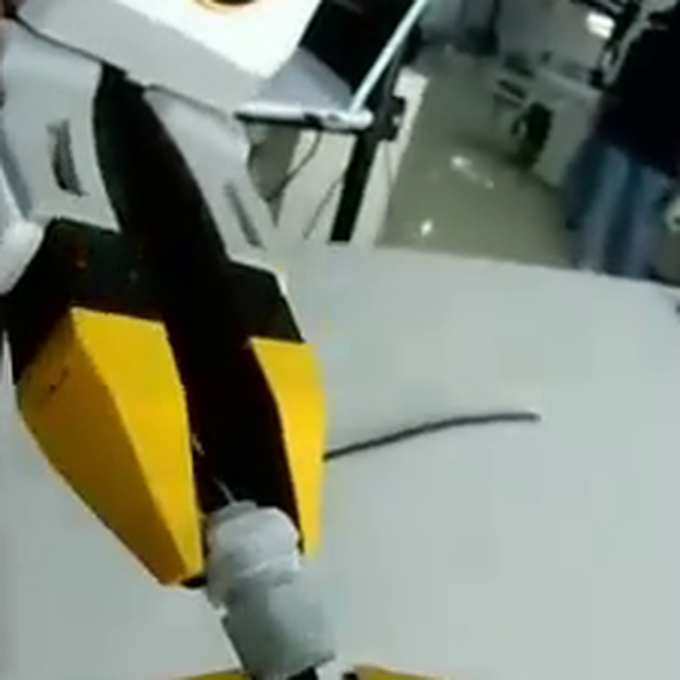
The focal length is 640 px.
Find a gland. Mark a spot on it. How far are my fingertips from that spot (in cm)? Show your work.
Where the fingertips would meet: pixel (299, 651), depth ≈ 12.5 cm
Gland: pixel (266, 582), depth ≈ 10.8 cm
Ahead = object depth − fingertip depth = 10.8 − 12.5 = -1.7 cm
Right of the fingertips ≈ -0.7 cm
Down from the fingertips ≈ -2.2 cm
Straight-line distance = √(ahead² + right² + down²) = √((-1.7)² + (-0.7)² + (-2.2)²) = 2.9 cm
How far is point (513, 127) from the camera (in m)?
4.14
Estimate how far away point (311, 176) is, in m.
2.09
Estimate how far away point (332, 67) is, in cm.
67.2
